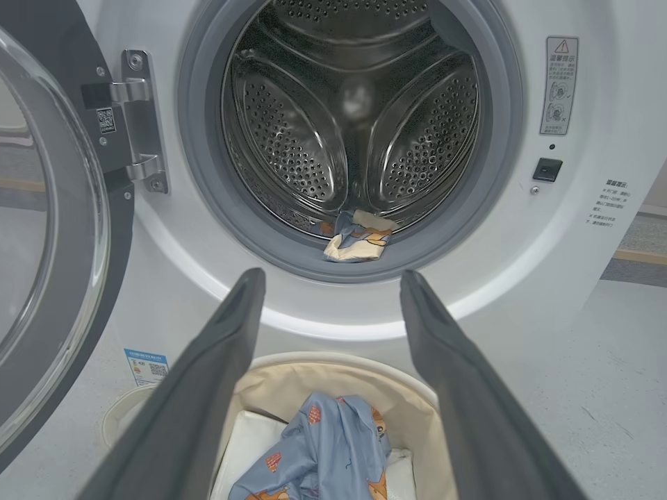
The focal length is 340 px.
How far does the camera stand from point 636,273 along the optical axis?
3.433 ft

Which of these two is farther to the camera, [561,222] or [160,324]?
[160,324]

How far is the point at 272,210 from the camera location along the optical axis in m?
0.422

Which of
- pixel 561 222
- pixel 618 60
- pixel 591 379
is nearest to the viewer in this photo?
pixel 618 60

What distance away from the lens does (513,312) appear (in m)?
0.392

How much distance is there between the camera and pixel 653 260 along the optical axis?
3.325 ft

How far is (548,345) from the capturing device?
1.356ft

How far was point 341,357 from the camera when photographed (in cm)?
45.7

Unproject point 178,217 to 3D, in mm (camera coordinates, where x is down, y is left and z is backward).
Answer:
(-38, 179, -397)

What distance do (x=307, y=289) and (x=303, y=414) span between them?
0.501 feet

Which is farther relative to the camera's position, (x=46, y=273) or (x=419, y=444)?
(x=419, y=444)

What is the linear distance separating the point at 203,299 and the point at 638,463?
0.789 metres

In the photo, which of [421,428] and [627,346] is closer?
[421,428]

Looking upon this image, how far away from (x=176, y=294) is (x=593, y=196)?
475 millimetres

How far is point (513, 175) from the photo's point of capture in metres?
0.328

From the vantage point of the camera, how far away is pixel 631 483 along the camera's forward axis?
0.541 meters

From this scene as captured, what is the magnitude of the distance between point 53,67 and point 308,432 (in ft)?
1.391

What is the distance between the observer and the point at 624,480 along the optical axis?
1.789ft

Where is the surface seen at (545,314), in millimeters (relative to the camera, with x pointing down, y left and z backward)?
(76, -246, -390)

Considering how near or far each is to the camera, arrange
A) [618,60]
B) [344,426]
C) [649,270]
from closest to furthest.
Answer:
[618,60], [344,426], [649,270]

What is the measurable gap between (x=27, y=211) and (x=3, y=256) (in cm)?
3.5

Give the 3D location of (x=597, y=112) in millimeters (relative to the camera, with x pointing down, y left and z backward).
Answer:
(-119, -229, -281)

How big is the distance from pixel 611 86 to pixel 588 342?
78.4 cm
